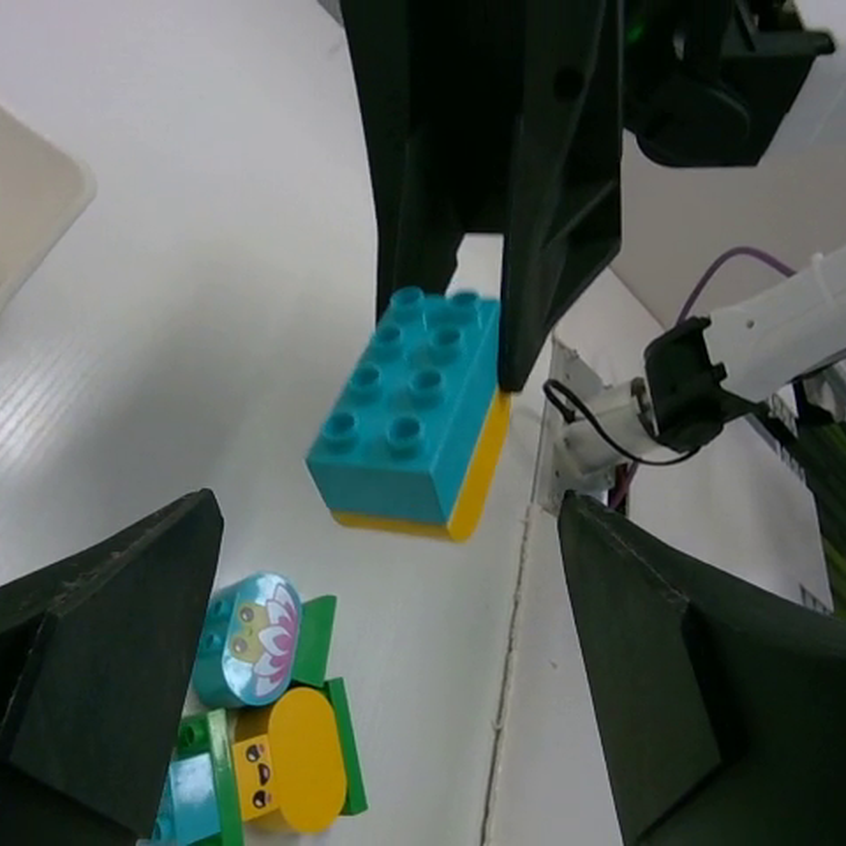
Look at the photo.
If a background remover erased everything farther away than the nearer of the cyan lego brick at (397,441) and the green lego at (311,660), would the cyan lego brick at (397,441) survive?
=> Yes
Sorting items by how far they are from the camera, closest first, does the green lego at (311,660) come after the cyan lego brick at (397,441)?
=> Yes
